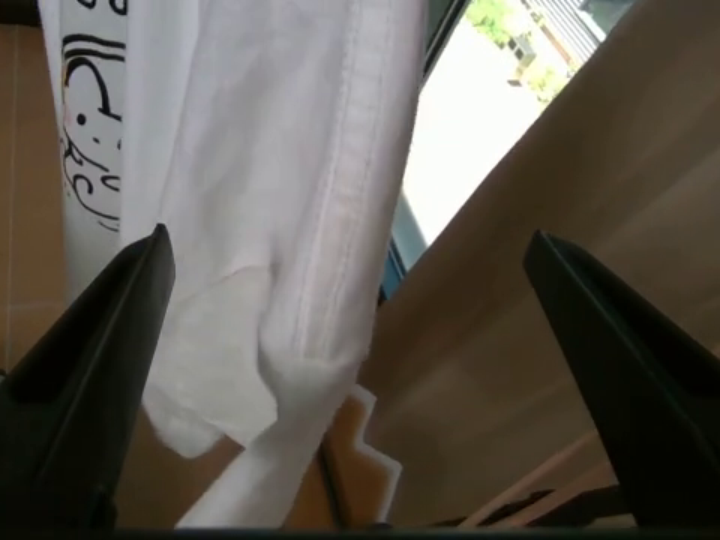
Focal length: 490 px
- the surface at (x=35, y=461) / the surface at (x=647, y=395) distance: 112 millimeters.
- the surface at (x=440, y=116) / the surface at (x=96, y=348) distance: 1331 millimeters.
- the surface at (x=651, y=414) / the surface at (x=131, y=291) distance: 114 millimeters.
- depth of the surface at (x=440, y=116): 1327 millimeters.
